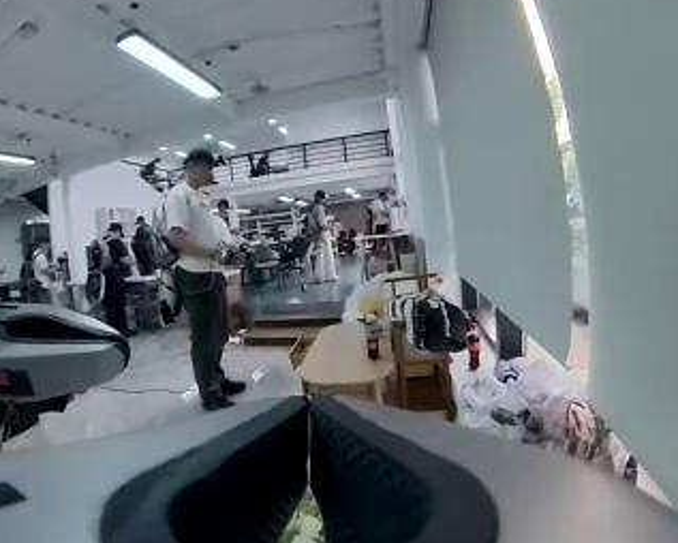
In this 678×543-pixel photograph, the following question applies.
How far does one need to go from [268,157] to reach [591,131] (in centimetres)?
439.5

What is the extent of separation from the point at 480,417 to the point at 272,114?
3842mm

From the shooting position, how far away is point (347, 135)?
14.228ft

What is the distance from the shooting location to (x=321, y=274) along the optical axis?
4676 millimetres

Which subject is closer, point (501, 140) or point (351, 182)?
point (501, 140)

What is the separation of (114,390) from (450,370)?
9.078ft

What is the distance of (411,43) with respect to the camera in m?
2.29

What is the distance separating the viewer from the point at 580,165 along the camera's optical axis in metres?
0.65

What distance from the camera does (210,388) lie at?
2.18 m

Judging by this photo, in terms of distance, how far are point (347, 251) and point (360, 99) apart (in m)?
2.12

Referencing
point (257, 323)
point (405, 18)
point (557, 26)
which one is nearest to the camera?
point (557, 26)

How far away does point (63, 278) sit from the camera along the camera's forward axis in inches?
157.77

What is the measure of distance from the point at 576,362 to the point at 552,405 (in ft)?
0.45

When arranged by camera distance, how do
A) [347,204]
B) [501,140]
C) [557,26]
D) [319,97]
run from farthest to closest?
1. [347,204]
2. [319,97]
3. [501,140]
4. [557,26]

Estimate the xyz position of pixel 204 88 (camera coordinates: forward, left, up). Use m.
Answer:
(2.469, 1.216, 1.651)

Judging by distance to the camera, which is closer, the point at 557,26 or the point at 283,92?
the point at 557,26

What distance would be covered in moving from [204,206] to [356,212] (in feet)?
9.60

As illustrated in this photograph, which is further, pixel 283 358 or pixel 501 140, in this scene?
pixel 283 358

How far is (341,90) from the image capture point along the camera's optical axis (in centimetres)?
350.7

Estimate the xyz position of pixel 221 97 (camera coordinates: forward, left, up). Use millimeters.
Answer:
(3349, 1405, 2088)

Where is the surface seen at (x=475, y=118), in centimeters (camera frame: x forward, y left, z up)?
(140.9, -68.3, 73.0)

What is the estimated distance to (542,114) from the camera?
762 millimetres

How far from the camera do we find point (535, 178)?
0.89 metres
